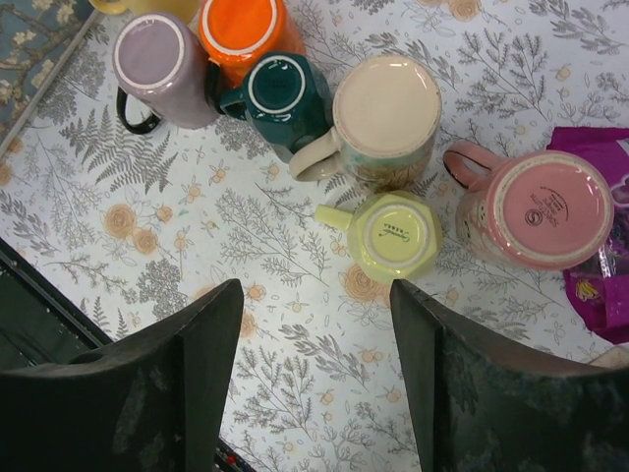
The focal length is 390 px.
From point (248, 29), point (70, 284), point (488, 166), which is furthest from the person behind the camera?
point (70, 284)

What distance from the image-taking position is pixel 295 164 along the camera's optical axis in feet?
1.148

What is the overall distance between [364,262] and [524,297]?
0.190 m

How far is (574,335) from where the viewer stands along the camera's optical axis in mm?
367

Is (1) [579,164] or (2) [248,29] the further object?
(2) [248,29]

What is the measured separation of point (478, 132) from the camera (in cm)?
38.7

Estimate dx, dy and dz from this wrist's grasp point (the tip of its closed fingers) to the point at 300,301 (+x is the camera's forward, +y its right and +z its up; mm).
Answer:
(261, -18, -46)

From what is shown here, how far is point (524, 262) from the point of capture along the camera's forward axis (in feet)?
0.886

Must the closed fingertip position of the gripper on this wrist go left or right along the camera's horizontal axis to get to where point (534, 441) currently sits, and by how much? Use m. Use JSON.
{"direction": "right", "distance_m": 0.034}

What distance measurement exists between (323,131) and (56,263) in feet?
1.185

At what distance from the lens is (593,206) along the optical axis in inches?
10.31

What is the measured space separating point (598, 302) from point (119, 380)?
391mm

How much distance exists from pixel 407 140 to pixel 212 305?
0.195 metres

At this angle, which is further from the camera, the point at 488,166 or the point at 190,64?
the point at 190,64

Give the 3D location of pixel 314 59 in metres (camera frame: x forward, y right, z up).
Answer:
(0.415, -0.005, 0.196)

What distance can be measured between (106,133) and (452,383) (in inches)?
19.25

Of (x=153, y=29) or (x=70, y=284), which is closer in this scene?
(x=153, y=29)

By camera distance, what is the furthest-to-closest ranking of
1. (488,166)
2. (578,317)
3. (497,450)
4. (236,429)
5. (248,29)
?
(236,429) > (578,317) > (248,29) > (488,166) > (497,450)

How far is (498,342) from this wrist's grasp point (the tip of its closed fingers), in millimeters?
77

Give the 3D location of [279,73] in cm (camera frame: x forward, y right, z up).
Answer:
(30.5, -3.1, 13.3)

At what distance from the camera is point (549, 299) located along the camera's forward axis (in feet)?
1.219

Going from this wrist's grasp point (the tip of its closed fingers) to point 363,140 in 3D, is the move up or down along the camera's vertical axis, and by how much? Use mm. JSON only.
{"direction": "up", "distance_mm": 88}

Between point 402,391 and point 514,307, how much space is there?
0.140m

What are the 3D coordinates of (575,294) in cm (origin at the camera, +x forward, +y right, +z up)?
(35.4, 23.9, -5.0)

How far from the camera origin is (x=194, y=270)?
0.430 m

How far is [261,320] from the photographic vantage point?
41.6 cm

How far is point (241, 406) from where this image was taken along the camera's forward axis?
416 millimetres
